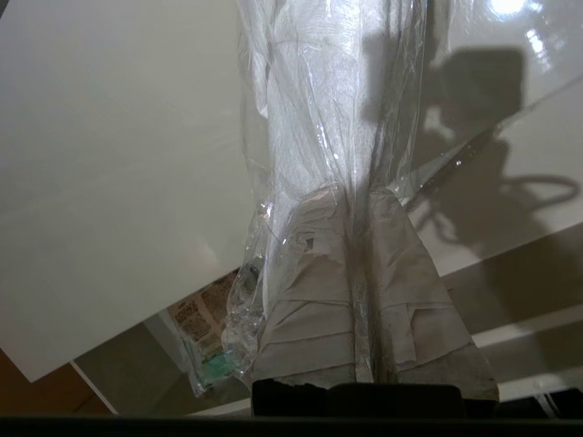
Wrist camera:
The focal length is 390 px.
So how far is pixel (559, 277) from pixel (54, 133)? Use millimeters. Digits only. 555
So how far is pixel (459, 256) from pixel (31, 193)? Use millimeters. Digits only. 548
So how far is pixel (129, 319) from pixel (60, 177)? Use millimeters. Digits only. 191
Looking at this photo, what's the depth of pixel (559, 277)? Use millimeters. Digits only. 384
Please report the distance between the lens and pixel (60, 177). Use millimeters. Digits only. 466
